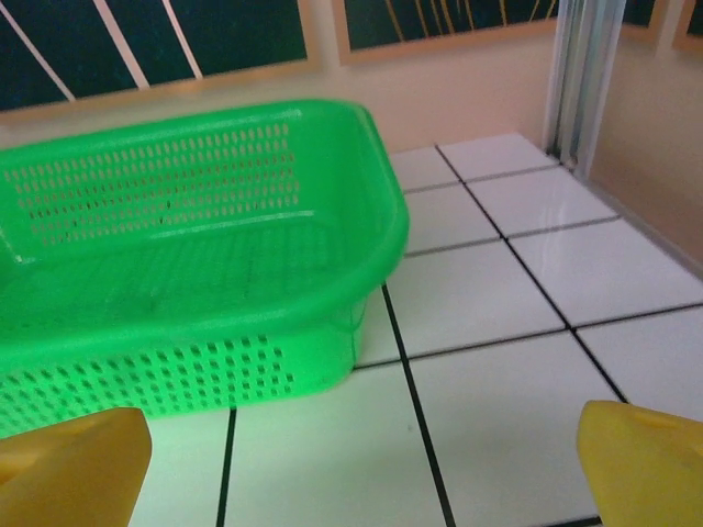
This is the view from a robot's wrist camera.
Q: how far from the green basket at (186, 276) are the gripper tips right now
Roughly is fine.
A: approx. 11 inches
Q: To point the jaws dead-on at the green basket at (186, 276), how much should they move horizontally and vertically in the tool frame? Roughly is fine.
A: left: 5 inches and down: 3 inches
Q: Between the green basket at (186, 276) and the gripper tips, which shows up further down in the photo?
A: the gripper tips
